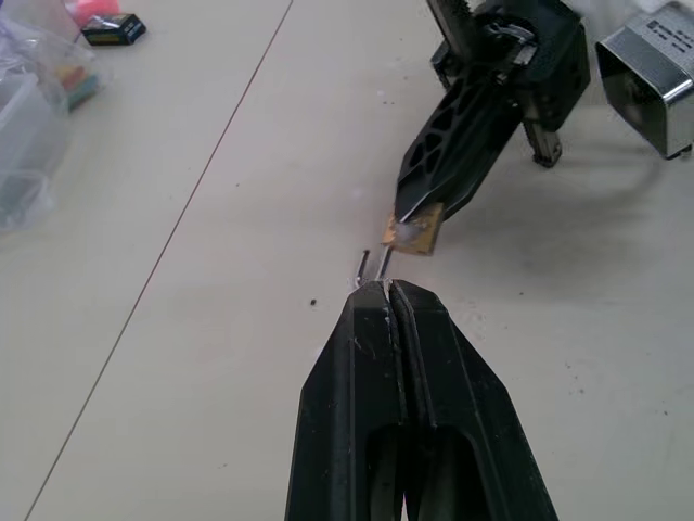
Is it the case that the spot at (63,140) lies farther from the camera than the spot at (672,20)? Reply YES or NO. YES
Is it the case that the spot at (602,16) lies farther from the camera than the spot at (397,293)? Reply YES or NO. YES
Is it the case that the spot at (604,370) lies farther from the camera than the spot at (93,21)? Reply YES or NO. NO
